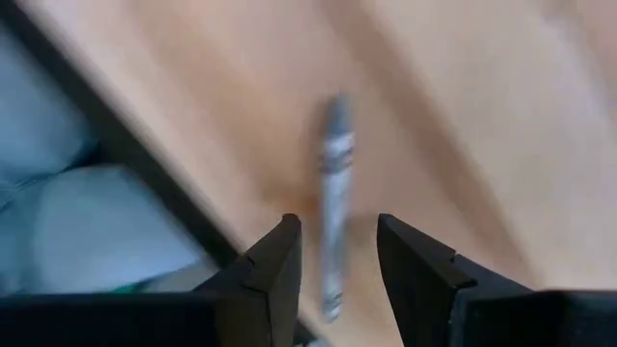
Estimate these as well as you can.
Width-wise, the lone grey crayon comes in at 0.010 m.
